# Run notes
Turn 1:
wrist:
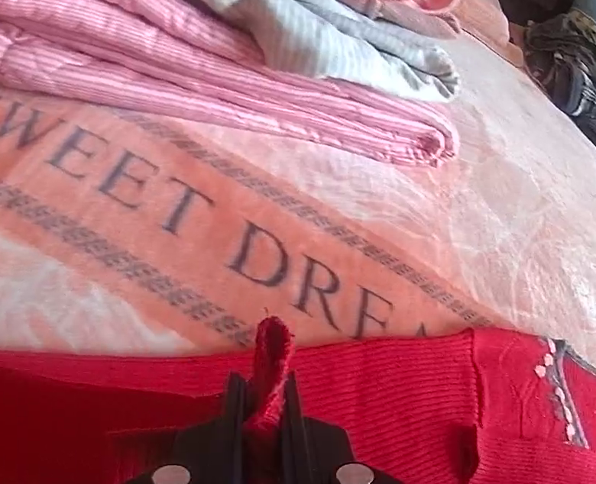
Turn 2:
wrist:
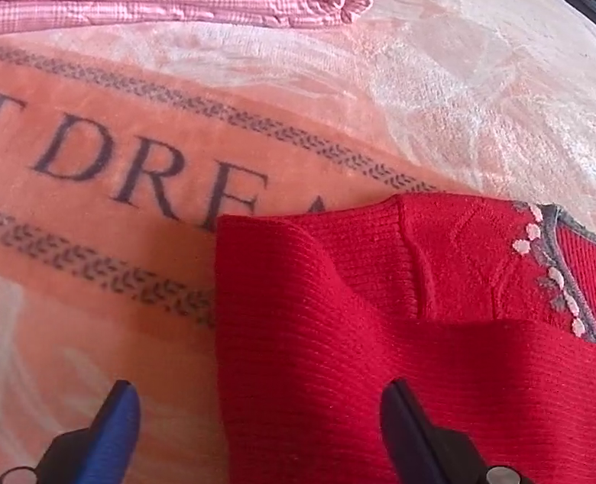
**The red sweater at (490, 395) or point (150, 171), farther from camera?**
point (150, 171)

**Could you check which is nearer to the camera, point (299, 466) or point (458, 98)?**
point (299, 466)

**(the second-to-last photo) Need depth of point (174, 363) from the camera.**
20.9 centimetres

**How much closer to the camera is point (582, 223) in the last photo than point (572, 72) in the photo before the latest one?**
66.9 centimetres

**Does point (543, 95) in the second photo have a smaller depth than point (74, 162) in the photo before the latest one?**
no

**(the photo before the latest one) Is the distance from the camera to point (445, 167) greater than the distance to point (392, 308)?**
yes

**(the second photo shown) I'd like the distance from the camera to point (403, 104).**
30.0 centimetres

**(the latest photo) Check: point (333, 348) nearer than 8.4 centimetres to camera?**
no

